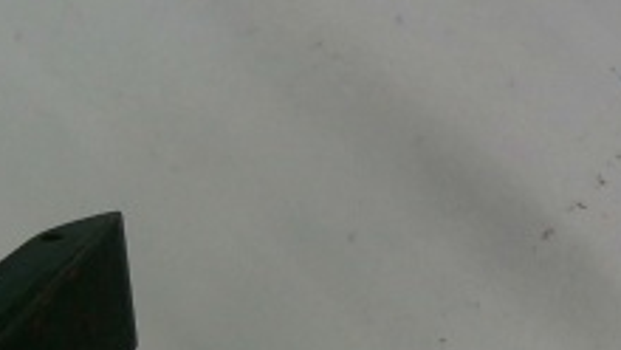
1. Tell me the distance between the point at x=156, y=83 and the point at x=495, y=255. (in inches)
distance from the point at x=156, y=83 to the point at x=495, y=255 is roughly 4.5 inches
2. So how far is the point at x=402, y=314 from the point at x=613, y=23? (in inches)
The point at x=402, y=314 and the point at x=613, y=23 are 4.0 inches apart.
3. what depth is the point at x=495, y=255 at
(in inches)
Seen from the camera, the point at x=495, y=255 lies at a depth of 6.9 inches.
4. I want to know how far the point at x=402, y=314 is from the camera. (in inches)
The depth at the point at x=402, y=314 is 7.3 inches.
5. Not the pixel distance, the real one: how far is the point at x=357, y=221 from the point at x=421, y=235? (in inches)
Measured in 3D, the distance from the point at x=357, y=221 to the point at x=421, y=235 is 0.8 inches.
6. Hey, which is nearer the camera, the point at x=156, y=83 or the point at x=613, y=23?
The nearer to the camera, of the point at x=156, y=83 and the point at x=613, y=23, is the point at x=613, y=23.
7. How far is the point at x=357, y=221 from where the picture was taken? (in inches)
The depth at the point at x=357, y=221 is 7.2 inches.
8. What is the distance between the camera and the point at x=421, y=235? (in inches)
From the viewpoint of this photo, the point at x=421, y=235 is 7.1 inches away.
